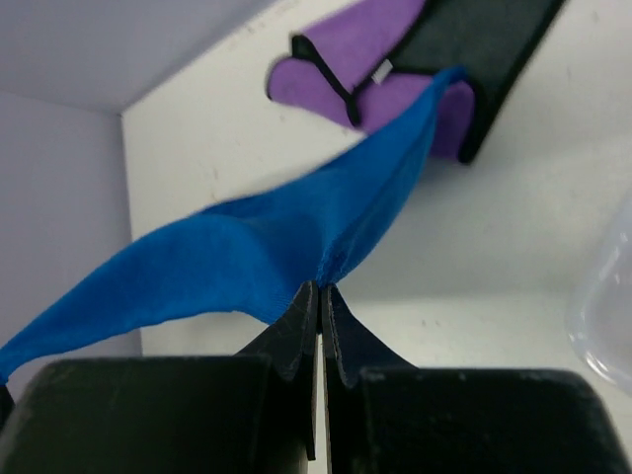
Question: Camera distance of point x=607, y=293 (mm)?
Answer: I'd say 227 mm.

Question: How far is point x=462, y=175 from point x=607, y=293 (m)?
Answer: About 0.178 m apart.

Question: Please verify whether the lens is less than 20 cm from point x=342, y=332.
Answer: Yep

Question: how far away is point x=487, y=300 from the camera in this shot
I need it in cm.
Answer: Estimated at 36.2 cm.

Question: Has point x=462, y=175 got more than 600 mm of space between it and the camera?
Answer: Nope

